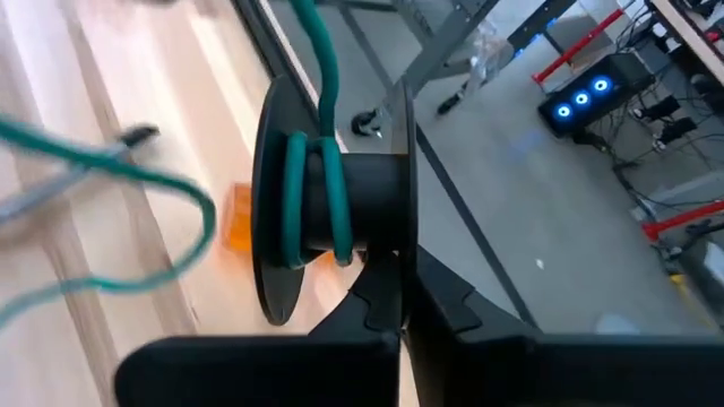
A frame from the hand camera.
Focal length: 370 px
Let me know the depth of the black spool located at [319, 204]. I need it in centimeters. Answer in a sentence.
Its depth is about 10.4 cm.

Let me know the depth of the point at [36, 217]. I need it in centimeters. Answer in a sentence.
Its depth is about 22.6 cm.

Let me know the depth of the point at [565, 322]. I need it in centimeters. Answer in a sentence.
Its depth is about 159.2 cm.

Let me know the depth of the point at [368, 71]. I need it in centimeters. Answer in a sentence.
Its depth is about 173.3 cm.

